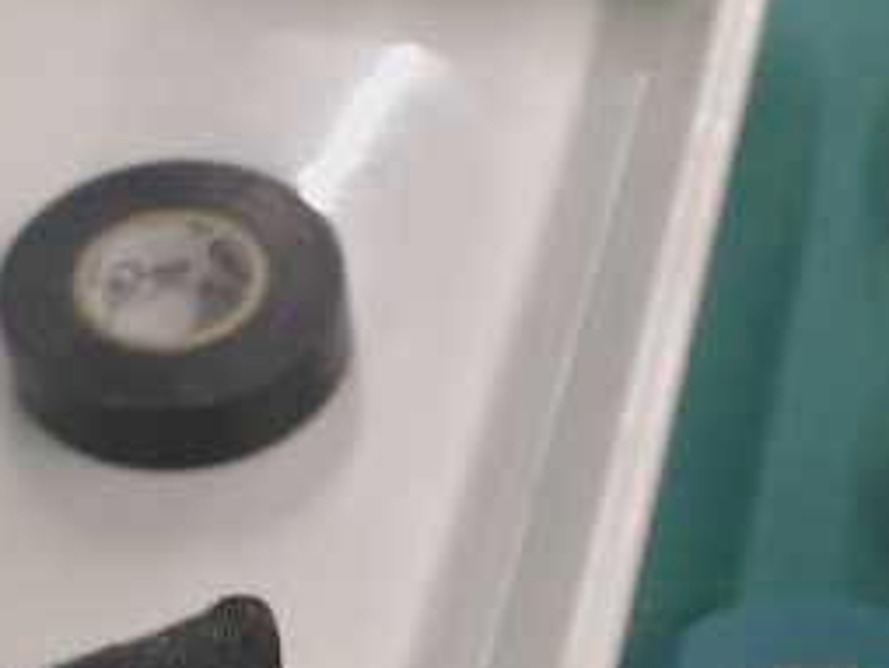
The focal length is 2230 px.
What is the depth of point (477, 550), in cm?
41.9
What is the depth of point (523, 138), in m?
0.49
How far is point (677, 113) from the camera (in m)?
0.46
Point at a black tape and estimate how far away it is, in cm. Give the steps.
Location: (173, 302)
Edge pixels: (12, 356), (345, 273)
Span in pixels = √((345 - 12)² + (356 - 273)²) = 343 px
Actual span ≈ 6.4 cm
Distance = focal length · actual span / span in pixels = 2230 · 6.4 / 343 = 41.6 cm
